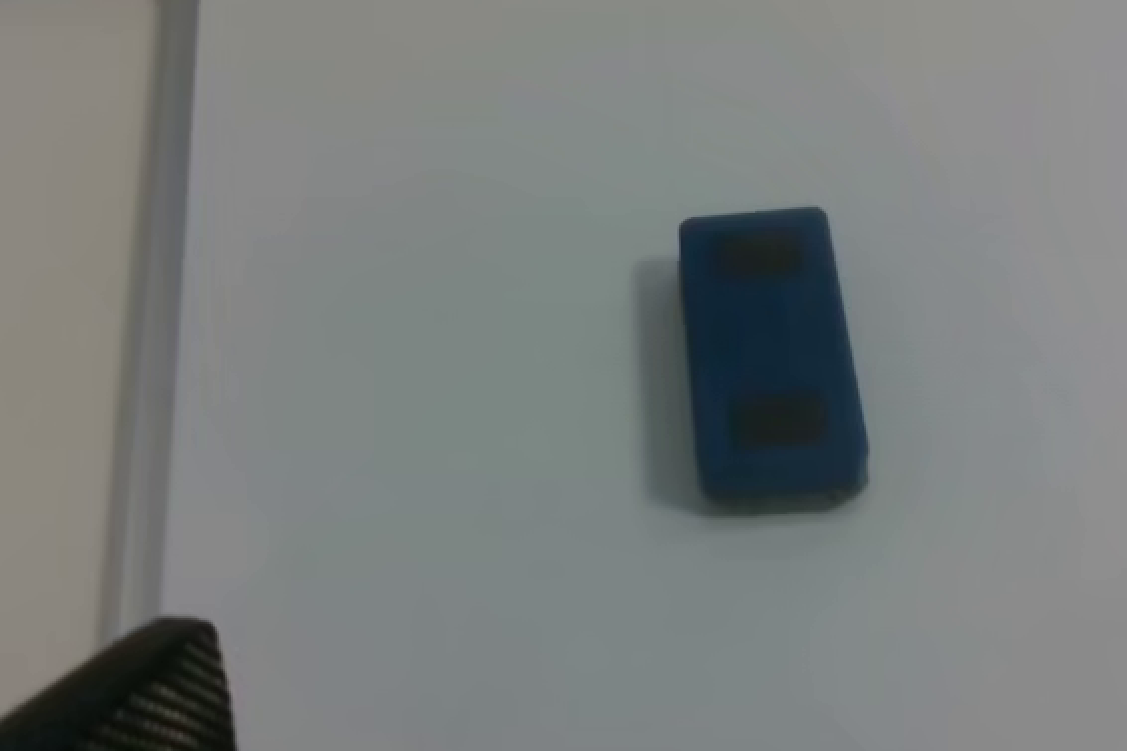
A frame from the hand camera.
Edge to edge, how wide is the whiteboard eraser at <769, 357> (mm)?
=> 55 millimeters
I'm curious how long the whiteboard eraser at <769, 357> is. Measure in mm.
=> 109 millimeters
What depth does the camera see the whiteboard eraser at <769, 357> at (mm)?
=> 403 millimeters
